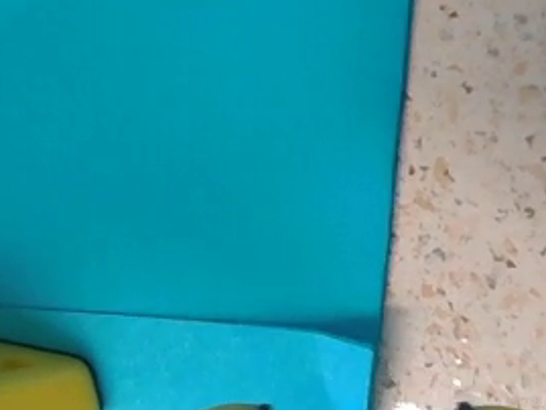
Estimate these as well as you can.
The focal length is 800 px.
> depth from camera for pixel (27, 51)
Approximately 15.0 centimetres
> Let me know the depth of pixel (441, 297).
Approximately 15.0 centimetres
> Locate any sheet and estimate the distance from the camera (centimeters).
(159, 59), 14.9 centimetres
